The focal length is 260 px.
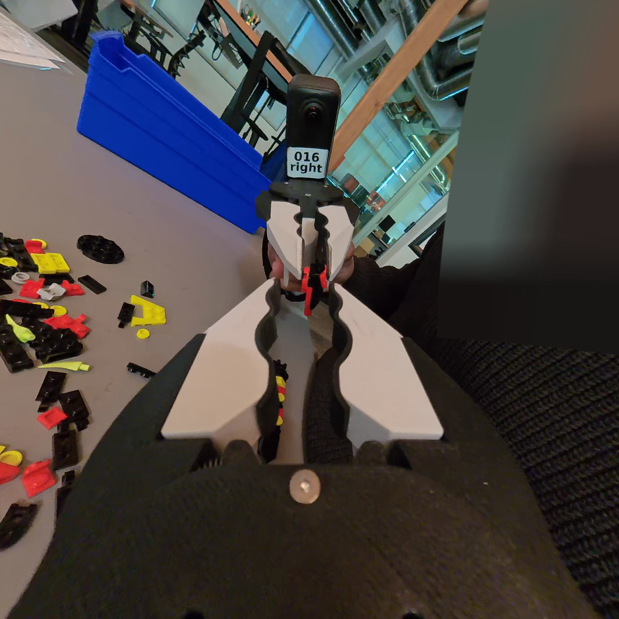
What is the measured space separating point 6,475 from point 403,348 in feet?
0.529

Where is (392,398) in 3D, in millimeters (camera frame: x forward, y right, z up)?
(72, 23, -25)

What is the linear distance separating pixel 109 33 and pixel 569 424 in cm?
62.1

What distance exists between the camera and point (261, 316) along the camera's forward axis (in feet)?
0.342

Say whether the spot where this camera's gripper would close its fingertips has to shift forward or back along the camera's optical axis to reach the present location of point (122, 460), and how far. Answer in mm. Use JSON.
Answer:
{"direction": "back", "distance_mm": 95}

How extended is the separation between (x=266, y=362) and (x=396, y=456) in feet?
0.145

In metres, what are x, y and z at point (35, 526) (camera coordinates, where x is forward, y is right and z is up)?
(0.105, -0.110, -0.087)

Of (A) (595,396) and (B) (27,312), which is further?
(B) (27,312)

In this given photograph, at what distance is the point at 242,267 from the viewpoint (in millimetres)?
384

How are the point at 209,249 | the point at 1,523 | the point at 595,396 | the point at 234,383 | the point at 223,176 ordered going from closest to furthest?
the point at 234,383 → the point at 1,523 → the point at 595,396 → the point at 209,249 → the point at 223,176

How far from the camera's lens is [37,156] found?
0.247 meters

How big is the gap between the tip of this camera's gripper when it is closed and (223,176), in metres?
0.345

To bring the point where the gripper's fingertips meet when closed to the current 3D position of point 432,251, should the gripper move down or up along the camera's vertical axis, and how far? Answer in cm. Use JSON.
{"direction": "up", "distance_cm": 5.4}

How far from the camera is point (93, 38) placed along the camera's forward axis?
0.908 ft

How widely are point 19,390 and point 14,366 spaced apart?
12 millimetres

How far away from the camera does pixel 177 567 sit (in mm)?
41

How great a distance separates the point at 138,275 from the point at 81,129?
24.7cm

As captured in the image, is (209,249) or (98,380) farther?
(209,249)

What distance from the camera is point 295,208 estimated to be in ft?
0.719

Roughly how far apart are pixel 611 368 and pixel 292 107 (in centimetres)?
27.3

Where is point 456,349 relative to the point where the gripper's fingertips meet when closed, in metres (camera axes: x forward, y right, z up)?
(0.045, 0.112, -0.045)

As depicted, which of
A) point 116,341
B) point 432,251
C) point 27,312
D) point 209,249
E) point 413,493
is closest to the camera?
point 413,493

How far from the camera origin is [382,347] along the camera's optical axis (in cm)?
8.9

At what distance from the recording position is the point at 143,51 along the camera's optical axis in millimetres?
2484

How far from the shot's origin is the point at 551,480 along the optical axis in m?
0.126

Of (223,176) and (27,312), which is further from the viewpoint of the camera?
(223,176)

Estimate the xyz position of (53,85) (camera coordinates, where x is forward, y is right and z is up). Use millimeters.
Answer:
(363, -358, 314)
